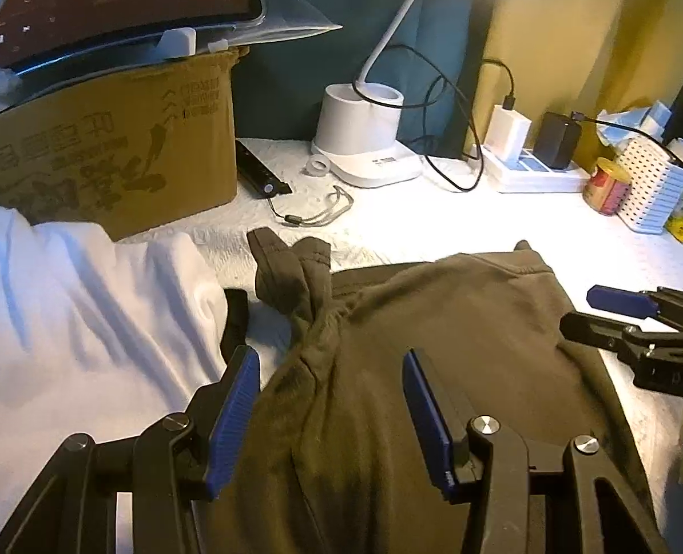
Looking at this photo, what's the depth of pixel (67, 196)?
17.2 centimetres
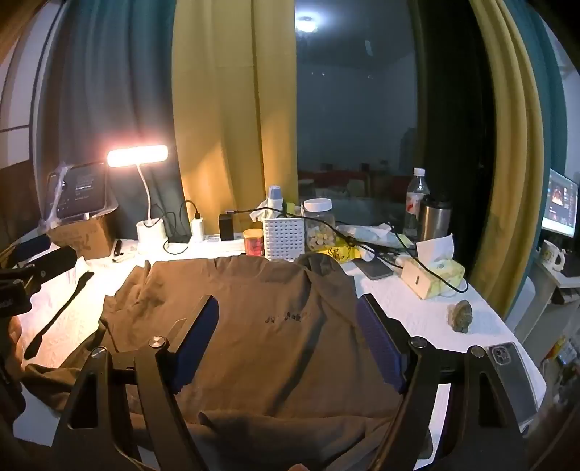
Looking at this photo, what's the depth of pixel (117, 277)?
43.1 centimetres
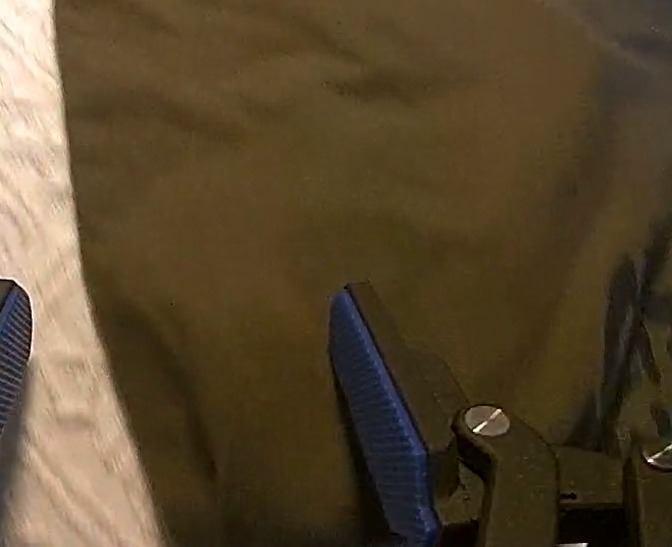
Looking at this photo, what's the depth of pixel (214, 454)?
12.0 centimetres
